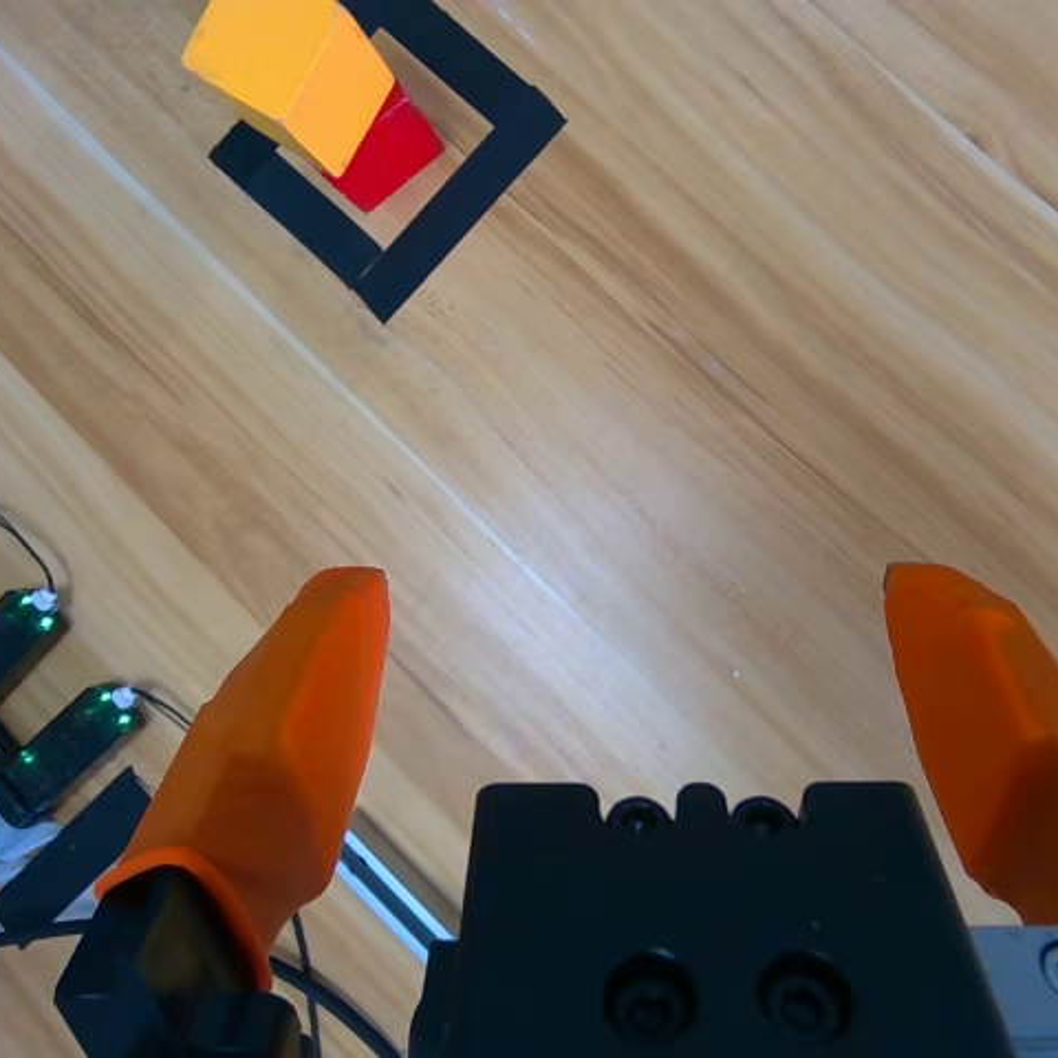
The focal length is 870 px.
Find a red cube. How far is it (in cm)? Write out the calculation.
Pixel: (400, 144)
Endpoints: (335, 188), (421, 116)
Size in the image = sqrt((421 - 335)^2 + (188 - 116)^2) = 112 px
True size: about 4.0 cm
Distance = focal length * true size / size in the image = 870 * 4.0 / 112 = 31.1 cm
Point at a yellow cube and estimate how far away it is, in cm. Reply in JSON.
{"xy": [307, 78], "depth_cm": 24.9}
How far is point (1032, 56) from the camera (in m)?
0.296
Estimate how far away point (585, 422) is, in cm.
32.0
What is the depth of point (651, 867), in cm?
7.5
